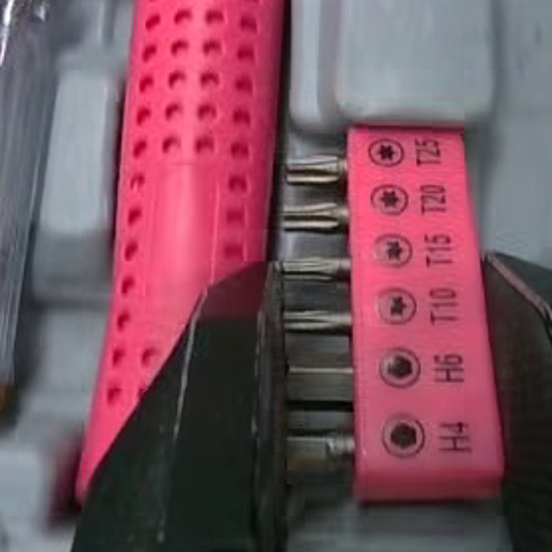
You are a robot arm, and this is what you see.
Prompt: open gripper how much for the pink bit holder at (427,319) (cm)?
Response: It measures about 1.6 cm.

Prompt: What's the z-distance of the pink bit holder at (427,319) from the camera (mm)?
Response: Approximately 91 mm.

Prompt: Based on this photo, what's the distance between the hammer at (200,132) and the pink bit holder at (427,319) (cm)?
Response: Roughly 3.8 cm.

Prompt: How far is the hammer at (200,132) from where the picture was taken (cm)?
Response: It's roughly 10.1 cm from the lens.

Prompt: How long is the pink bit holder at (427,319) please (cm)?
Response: I'd say 4.7 cm.

